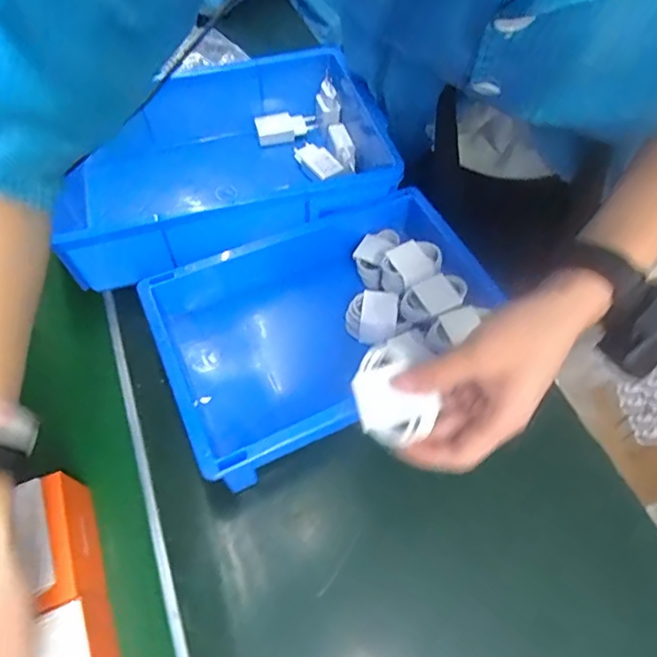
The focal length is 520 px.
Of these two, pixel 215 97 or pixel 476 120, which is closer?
pixel 476 120

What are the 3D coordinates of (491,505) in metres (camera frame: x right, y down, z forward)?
(0.145, 0.157, 0.463)

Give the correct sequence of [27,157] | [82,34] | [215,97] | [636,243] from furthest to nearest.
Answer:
[215,97], [636,243], [27,157], [82,34]

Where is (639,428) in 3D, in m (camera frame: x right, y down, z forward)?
(0.507, 0.164, 0.851)

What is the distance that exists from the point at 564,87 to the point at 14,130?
1.028ft

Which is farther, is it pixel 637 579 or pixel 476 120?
pixel 476 120

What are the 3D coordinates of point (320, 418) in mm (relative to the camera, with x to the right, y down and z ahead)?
(-7, 73, 427)

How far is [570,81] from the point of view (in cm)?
31.0

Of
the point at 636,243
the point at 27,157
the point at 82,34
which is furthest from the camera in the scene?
the point at 636,243

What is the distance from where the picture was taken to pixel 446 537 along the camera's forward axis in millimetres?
454

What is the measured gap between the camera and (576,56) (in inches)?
11.12

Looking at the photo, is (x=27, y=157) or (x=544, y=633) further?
(x=544, y=633)

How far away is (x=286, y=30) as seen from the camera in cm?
86.6

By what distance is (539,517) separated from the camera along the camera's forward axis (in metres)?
0.454

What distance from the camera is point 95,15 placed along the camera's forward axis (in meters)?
0.242

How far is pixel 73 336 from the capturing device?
55.1cm

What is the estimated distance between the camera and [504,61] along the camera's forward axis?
1.006ft

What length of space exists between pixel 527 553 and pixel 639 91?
35.8 cm

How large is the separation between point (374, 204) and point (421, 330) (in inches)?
6.16

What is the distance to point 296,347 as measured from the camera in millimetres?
578

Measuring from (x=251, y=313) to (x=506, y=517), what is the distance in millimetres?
316

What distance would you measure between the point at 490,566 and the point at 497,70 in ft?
1.251

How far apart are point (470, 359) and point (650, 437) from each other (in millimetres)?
680
